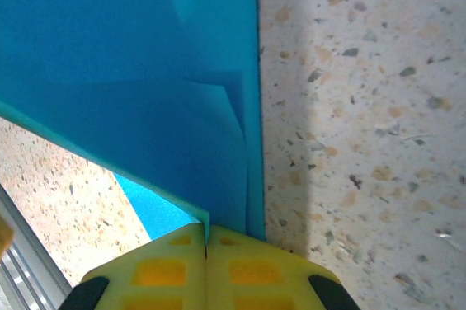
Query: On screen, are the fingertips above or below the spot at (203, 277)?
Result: Above.
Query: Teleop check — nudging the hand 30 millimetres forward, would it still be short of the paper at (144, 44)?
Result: No.
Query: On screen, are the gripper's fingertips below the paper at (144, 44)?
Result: Yes.
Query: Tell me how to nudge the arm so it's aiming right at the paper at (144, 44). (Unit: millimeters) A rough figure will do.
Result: Left by 16 millimetres; up by 54 millimetres.
